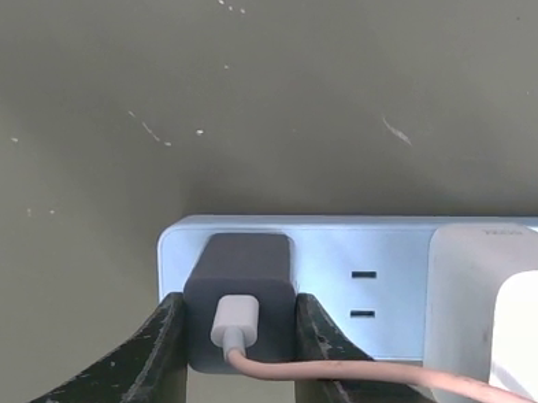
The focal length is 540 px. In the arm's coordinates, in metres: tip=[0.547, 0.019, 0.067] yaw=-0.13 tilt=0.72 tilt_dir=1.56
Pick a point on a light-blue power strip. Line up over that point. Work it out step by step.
Light-blue power strip: pixel (367, 255)
Going straight down, the gripper lands at: (243, 304)
Gap right in the image ≈ 0.036 m
Gap up in the image ≈ 0.010 m
Image right, in the arm's axes = (cos(yaw), sin(yaw)) = (cos(-0.13), sin(-0.13)) = (0.992, -0.130)
Image up, in the arm's axes = (-sin(yaw), cos(yaw)) = (0.130, 0.992)
Move = gap right · image right + gap up · image up = 0.036 · (0.992, -0.130) + 0.010 · (0.130, 0.992) = (0.037, 0.005) m
New position = tip + move = (0.547, 0.019) + (0.037, 0.005) = (0.584, 0.024) m
Distance to move = √(0.037² + 0.005²) = 0.037 m
Lined up before moving (within 0.02 m)? 0.037 ≥ 0.02, so no
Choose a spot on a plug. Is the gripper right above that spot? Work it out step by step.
Plug: pixel (241, 262)
Going straight down, the gripper lands at: (243, 304)
Gap right in the image ≈ 0.000 m
Gap up in the image ≈ 0.013 m
Image right, in the arm's axes = (cos(yaw), sin(yaw)) = (cos(-0.13), sin(-0.13)) = (0.992, -0.130)
Image up, in the arm's axes = (-sin(yaw), cos(yaw)) = (0.130, 0.992)
Move = gap right · image right + gap up · image up = 0.000 · (0.992, -0.130) + 0.013 · (0.130, 0.992) = (0.002, 0.013) m
New position = tip + move = (0.547, 0.019) + (0.002, 0.013) = (0.549, 0.032) m
Distance to move = √(0.002² + 0.013²) = 0.013 m
Lined up (within 0.02 m)? 0.013 < 0.02, so yes
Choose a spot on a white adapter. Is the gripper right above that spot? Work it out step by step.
White adapter: pixel (530, 324)
Going straight down, the gripper lands at: (243, 304)
Gap right in the image ≈ 0.065 m
Gap up in the image ≈ 0.006 m (measured parallel to the ground, though from here the point appears below the landing spot)
Image right, in the arm's axes = (cos(yaw), sin(yaw)) = (cos(-0.13), sin(-0.13)) = (0.992, -0.130)
Image up, in the arm's axes = (-sin(yaw), cos(yaw)) = (0.130, 0.992)
Move = gap right · image right + gap up · image up = 0.065 · (0.992, -0.130) + 0.006 · (0.130, 0.992) = (0.065, -0.002) m
New position = tip + move = (0.547, 0.019) + (0.065, -0.002) = (0.612, 0.017) m
Distance to move = √(0.065² + (-0.002)²) = 0.065 m
Lined up (within 0.02 m)? 0.065 ≥ 0.02, so no
